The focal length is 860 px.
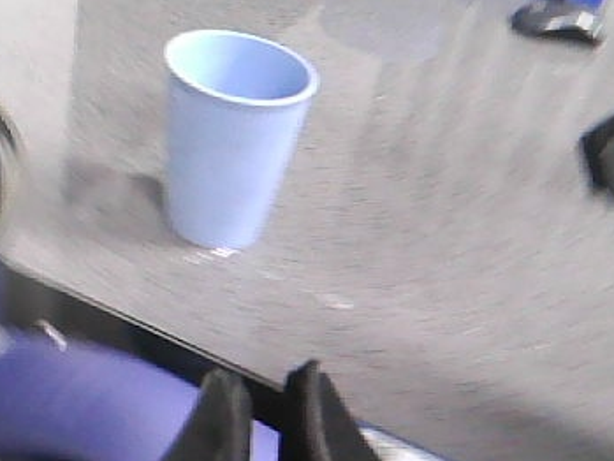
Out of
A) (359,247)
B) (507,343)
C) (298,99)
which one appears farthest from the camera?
(359,247)

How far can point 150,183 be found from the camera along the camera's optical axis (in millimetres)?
538

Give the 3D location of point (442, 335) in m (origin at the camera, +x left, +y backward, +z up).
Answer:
(-0.075, -0.486, -0.058)

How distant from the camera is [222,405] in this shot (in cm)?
10.2

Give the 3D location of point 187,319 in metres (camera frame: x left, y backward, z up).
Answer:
(0.062, -0.450, -0.046)

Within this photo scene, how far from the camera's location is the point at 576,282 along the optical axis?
21.93 inches

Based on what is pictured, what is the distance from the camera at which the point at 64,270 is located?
1.502ft

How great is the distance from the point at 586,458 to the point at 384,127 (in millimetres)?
308

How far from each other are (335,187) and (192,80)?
5.64 inches

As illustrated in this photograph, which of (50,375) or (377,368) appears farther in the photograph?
(377,368)

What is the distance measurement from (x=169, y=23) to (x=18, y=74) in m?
0.167

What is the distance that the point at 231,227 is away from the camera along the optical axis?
49.2 centimetres

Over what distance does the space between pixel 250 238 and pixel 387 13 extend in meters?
0.430

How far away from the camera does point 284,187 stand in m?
0.569

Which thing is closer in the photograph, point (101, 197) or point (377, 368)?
point (377, 368)

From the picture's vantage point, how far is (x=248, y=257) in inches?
19.75

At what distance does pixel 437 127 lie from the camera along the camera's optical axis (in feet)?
2.248

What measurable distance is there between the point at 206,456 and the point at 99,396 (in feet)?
0.376

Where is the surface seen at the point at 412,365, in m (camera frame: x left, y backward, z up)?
(-0.055, -0.461, -0.070)

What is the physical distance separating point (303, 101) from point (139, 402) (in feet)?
0.908

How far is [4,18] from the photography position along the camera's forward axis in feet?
2.170

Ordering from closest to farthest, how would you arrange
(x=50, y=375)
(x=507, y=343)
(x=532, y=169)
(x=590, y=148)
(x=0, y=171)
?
1. (x=50, y=375)
2. (x=0, y=171)
3. (x=590, y=148)
4. (x=507, y=343)
5. (x=532, y=169)

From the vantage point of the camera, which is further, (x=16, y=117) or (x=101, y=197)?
(x=16, y=117)
